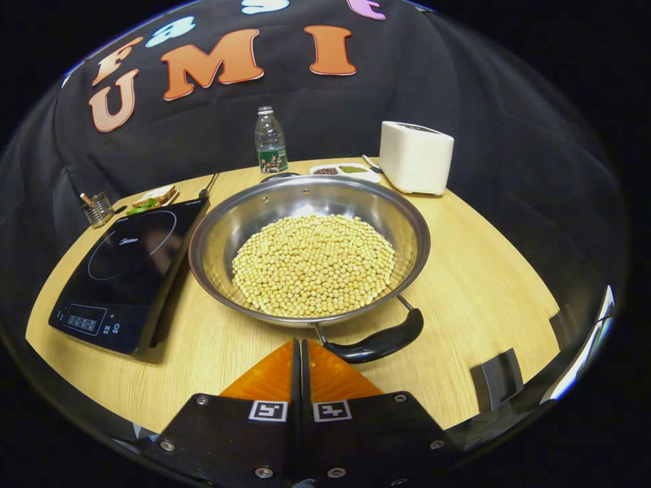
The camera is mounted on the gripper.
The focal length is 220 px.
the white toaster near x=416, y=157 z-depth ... 39 centimeters
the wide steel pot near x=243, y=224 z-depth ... 29 centimeters
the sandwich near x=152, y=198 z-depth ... 42 centimeters
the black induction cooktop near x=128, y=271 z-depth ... 20 centimeters
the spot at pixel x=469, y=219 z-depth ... 37 centimeters
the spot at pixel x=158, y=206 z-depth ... 43 centimeters
